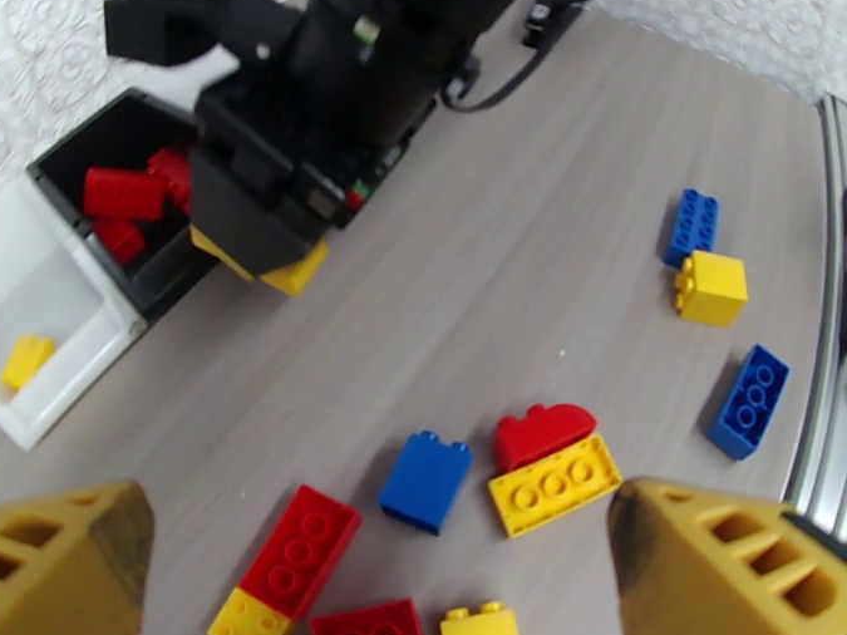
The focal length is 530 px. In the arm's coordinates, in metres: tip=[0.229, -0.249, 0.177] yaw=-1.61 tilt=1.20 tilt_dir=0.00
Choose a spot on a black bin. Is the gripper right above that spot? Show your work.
Black bin: pixel (75, 160)
Spot straight below the gripper: (415, 591)
Error right in the picture ≈ -0.258 m
Error up in the picture ≈ 0.290 m
Picture right, in the arm's axes = (cos(yaw), sin(yaw)) = (cos(-1.61), sin(-1.61)) = (-0.039, -0.999)
Picture up, in the arm's axes = (-sin(yaw), cos(yaw)) = (0.999, -0.039)
Move = error right · picture right + error up · picture up = -0.258 · (-0.039, -0.999) + 0.290 · (0.999, -0.039) = (0.300, 0.246) m
Target = tip + move = (0.229, -0.249) + (0.300, 0.246) = (0.529, -0.003) m
Distance to move = √(0.300² + 0.246²) = 0.388 m
Lined up (within 0.02 m)? 0.388 ≥ 0.02, so no
